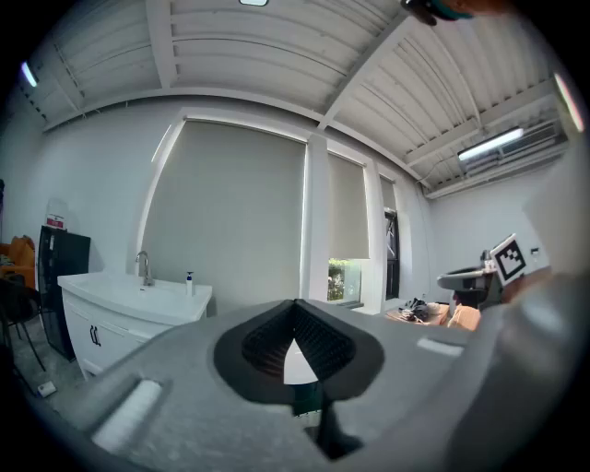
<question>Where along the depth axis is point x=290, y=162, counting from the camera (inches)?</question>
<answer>approximately 61.1 inches</answer>
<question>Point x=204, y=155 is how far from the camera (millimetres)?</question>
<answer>approximately 1199 millimetres</answer>
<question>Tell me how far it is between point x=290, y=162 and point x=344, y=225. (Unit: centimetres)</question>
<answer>approximately 100.1 centimetres</answer>
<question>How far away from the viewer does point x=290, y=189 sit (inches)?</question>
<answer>approximately 58.9 inches</answer>
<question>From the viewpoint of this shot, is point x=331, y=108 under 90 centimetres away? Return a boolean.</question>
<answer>false</answer>
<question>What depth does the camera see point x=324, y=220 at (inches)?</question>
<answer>approximately 54.9 inches</answer>
